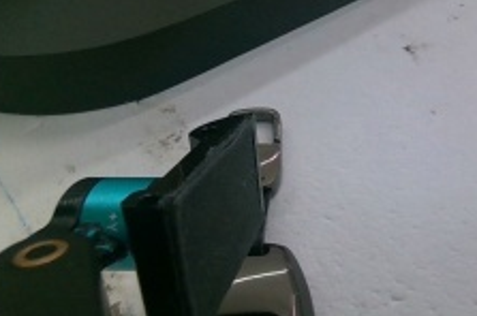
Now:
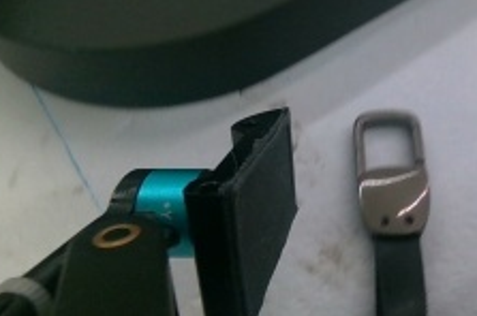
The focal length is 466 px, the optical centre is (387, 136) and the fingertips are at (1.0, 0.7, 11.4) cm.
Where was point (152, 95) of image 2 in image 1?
[60, 101]
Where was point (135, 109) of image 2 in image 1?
[44, 116]
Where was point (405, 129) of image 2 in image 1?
[269, 122]
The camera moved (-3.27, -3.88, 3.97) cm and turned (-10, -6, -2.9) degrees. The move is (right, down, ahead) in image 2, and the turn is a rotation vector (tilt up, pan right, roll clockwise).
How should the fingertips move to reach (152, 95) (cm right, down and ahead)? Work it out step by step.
Same point in image 1: (60, 101)
Lens distortion: small
Without the rotation = (60, 101) rotated by (10, 6, 2.9) degrees = (124, 7)
Shift in y = 7 - 95 = -88 px
Pixels from centre = 7 - 136 = -129 px
Depth = (focal length · move down - pixels from centre · move ahead) / shift = (466 · (-3.88) - (-129) · 3.97) / (-88) = (-1808.08 - (-512.13)) / (-88) = -1295.95 / (-88) = 14.7 cm
Right of the camera = (x - centre x) · depth / focal length = (152 - 387) · 14.7 / 466 = -7.4 cm
Down from the camera = (y - centre y) · depth / focal length = (95 - 136) · 14.7 / 466 = -1.3 cm
From the fingertips = (right, down, depth) - fingertips = (-7.4, -1.3, 14.7) - (1.0, 0.7, 11.4) = (-8.4, -2.0, 3.3) cm
Between the fingers? no
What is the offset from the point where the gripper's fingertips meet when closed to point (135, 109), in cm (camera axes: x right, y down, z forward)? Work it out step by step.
Same point in image 1: (44, 116)
Lens distortion: small
Without the rotation = (44, 116) rotated by (10, 6, 2.9) degrees = (110, 22)
Shift in y = 22 - 109 = -87 px
Pixels from centre = 22 - 136 = -114 px
Depth = (focal length · move down - pixels from centre · move ahead) / shift = (466 · (-3.88) - (-114) · 3.97) / (-87) = (-1808.08 - (-452.58)) / (-87) = -1355.5 / (-87) = 15.6 cm
Right of the camera = (x - centre x) · depth / focal length = (135 - 387) · 15.6 / 466 = -8.4 cm
Down from the camera = (y - centre y) · depth / focal length = (109 - 136) · 15.6 / 466 = -0.9 cm
From the fingertips = (right, down, depth) - fingertips = (-8.4, -0.9, 15.6) - (1.0, 0.7, 11.4) = (-9.4, -1.6, 4.2) cm
Between the fingers? no
